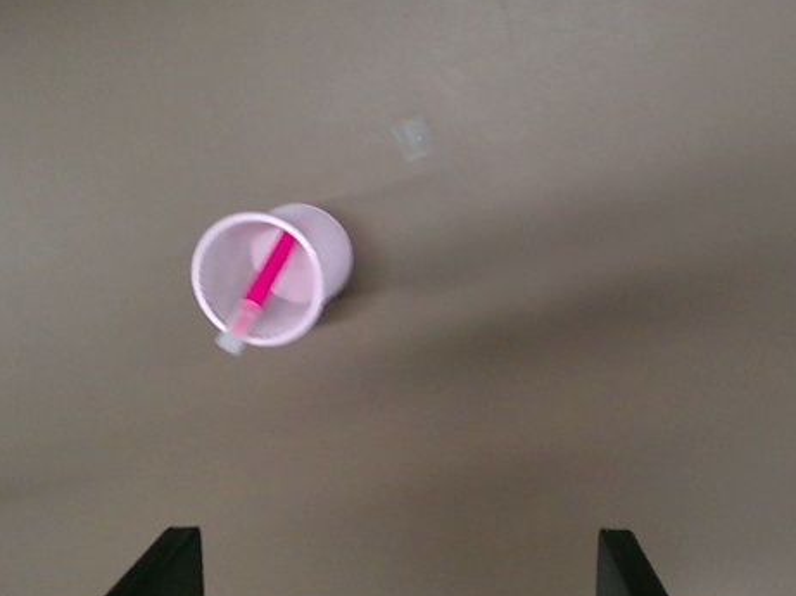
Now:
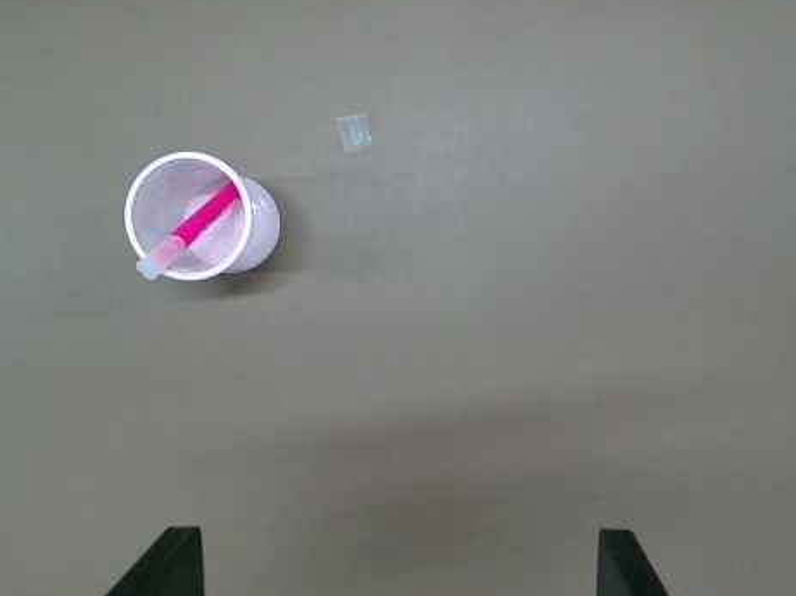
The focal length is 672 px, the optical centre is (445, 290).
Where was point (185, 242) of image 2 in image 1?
[258, 304]
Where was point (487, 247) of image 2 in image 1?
[574, 242]
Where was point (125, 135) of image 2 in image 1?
[176, 179]
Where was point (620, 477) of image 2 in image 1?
[741, 458]
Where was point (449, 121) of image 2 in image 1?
[515, 109]
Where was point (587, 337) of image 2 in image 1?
[694, 322]
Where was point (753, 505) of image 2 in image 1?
out of view
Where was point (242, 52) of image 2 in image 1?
[277, 69]
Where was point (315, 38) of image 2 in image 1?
[352, 40]
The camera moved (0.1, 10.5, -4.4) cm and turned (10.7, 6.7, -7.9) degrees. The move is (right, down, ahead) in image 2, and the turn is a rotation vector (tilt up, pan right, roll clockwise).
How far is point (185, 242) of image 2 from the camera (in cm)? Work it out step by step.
In image 1: (258, 304)
Lens distortion: small
With the camera's turn undone = (258, 304) rotated by (-10.7, -6.7, 7.9) degrees = (157, 401)
Parallax in y = 401 − 242 = 159 px
Pixels from centre = 401 − 290 = 111 px
Depth = (focal length × move down − pixels from centre × move ahead) / parallax = (672 × 10.5 − 111 × (-4.4)) / 159 = (7056 − (-488.4)) / 159 = 7544.4 / 159 = 47.4 cm
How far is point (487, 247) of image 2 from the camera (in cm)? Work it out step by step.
In image 1: (574, 242)
Lens distortion: small
With the camera's turn undone = (574, 242) rotated by (-10.7, -6.7, 7.9) degrees = (491, 380)
Parallax in y = 380 − 247 = 133 px
Pixels from centre = 380 − 290 = 90 px
Depth = (focal length × move down − pixels from centre × move ahead) / parallax = (672 × 10.5 − 90 × (-4.4)) / 133 = (7056 − (-396)) / 133 = 7452 / 133 = 56.0 cm
